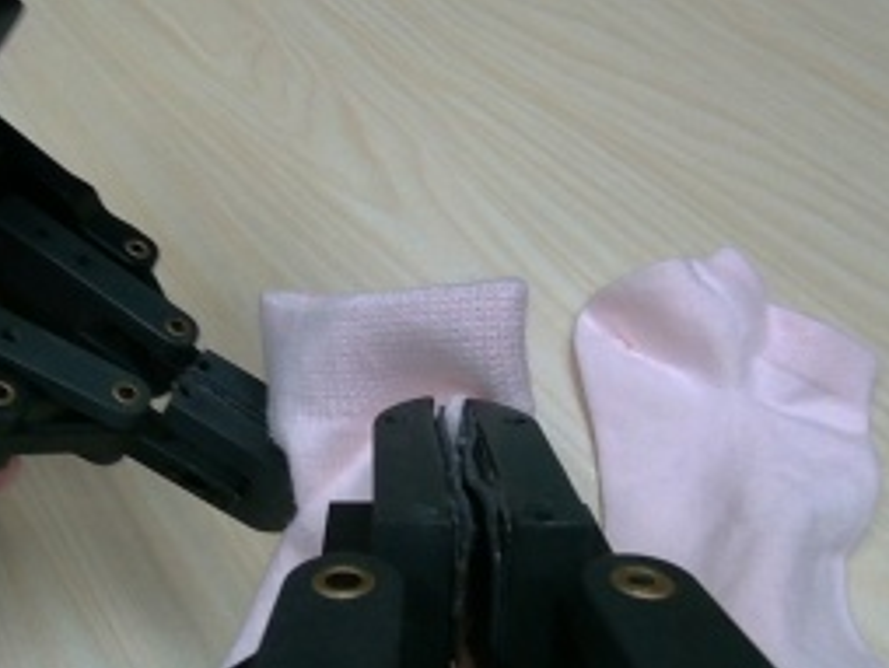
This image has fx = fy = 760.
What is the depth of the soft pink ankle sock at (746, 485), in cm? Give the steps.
True span ~ 7.5 cm
Edge pixels: (603, 492), (875, 480)
Span in pixels = sqrt((875 - 603)**2 + (492 - 480)**2) = 272 px
Depth = focal length * true span / span in pixels = 760 * 7.5 / 272 = 21.0 cm
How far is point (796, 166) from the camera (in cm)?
28.4
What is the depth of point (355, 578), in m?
0.070
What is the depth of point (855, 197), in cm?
27.4
